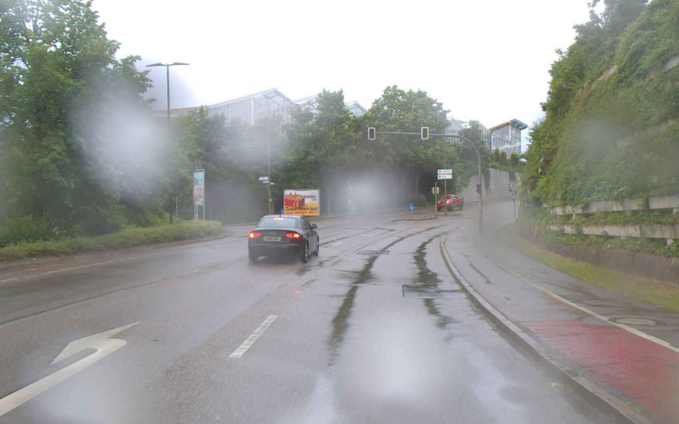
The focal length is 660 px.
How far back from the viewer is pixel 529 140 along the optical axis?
3689 centimetres

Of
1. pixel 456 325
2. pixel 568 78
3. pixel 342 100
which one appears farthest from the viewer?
pixel 342 100

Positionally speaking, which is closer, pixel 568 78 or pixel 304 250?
pixel 304 250

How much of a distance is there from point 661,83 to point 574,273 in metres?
5.01

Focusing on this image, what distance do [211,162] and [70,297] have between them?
185ft

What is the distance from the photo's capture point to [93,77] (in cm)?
2190

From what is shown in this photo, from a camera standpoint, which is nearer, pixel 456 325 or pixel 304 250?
pixel 456 325

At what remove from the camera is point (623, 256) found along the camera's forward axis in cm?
1503

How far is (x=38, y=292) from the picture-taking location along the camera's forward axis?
41.2 ft

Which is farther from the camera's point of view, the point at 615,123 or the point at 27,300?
the point at 615,123

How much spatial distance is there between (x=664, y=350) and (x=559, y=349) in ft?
3.42

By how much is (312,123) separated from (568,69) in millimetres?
39265

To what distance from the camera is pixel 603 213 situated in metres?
17.0

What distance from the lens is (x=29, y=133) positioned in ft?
68.5

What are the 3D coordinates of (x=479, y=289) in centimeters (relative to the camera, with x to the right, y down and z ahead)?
(269, 141, 1261)

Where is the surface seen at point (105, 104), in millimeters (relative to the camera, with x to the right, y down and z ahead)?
(-8659, -3795, 24809)

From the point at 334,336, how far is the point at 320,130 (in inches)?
2381

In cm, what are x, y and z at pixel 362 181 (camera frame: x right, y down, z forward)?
(261, -336, 7554)

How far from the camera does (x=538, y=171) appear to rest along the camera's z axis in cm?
3501

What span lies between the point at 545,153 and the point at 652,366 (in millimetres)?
28816

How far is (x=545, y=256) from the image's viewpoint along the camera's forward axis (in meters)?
19.8

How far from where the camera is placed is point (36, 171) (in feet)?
66.9

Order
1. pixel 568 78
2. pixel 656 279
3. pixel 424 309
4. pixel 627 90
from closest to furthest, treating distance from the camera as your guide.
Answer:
pixel 424 309
pixel 656 279
pixel 627 90
pixel 568 78
